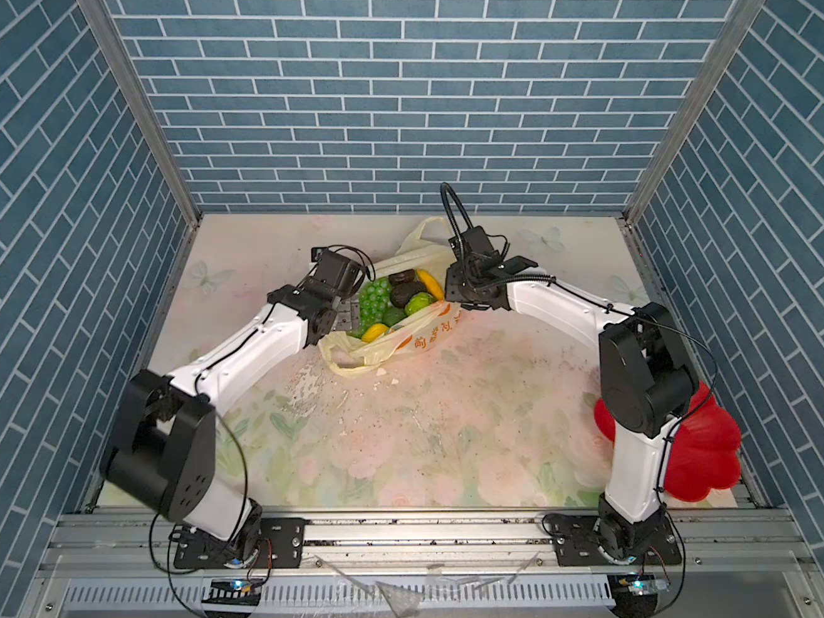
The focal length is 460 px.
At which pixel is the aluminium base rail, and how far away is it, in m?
(384, 563), 0.745 m
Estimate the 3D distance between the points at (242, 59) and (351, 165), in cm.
34.2
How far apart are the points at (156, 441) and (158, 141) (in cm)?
80.7
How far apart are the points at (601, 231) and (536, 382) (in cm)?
50.2
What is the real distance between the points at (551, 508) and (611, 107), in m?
0.83
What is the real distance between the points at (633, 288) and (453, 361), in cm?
48.0
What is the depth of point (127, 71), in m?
0.93
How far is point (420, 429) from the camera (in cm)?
87.5
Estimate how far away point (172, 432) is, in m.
0.43
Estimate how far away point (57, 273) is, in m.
0.76
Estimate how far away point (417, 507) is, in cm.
79.7
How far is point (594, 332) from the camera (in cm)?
54.6
